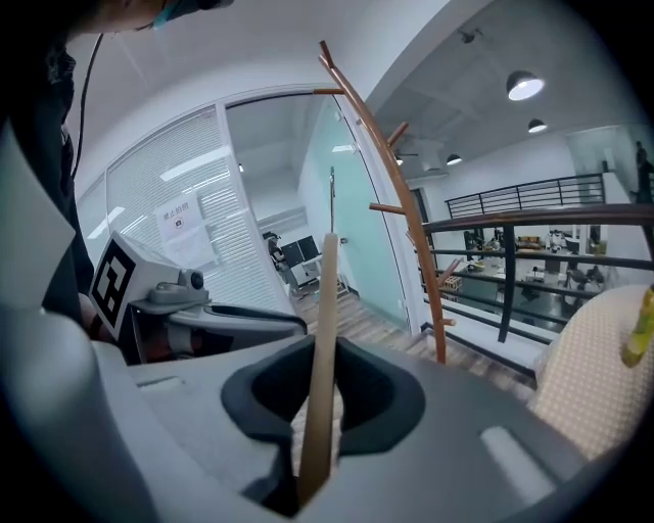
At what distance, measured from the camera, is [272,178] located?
3.805 meters

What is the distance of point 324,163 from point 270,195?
2716 millimetres

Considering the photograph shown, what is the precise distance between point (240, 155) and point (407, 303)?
4076mm

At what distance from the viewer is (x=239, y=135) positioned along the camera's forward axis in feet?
7.247

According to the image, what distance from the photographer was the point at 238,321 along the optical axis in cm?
10.9

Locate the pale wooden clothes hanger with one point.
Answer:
[325, 296]

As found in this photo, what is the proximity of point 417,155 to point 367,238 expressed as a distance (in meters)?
3.856

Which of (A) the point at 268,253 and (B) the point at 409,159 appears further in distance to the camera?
(B) the point at 409,159

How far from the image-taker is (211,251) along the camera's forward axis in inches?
32.35

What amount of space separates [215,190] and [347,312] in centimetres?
218.0

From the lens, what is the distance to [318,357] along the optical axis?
92 mm

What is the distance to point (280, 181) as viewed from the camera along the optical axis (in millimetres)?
3886

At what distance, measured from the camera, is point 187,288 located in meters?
0.123

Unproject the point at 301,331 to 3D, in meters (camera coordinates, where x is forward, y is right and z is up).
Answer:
(0.128, -0.022, -0.061)

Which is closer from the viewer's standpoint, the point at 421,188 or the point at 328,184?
the point at 328,184

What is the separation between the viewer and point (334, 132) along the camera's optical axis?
1235 millimetres

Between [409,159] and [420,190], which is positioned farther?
[420,190]

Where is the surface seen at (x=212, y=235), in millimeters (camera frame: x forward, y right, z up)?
(817, -708, 162)
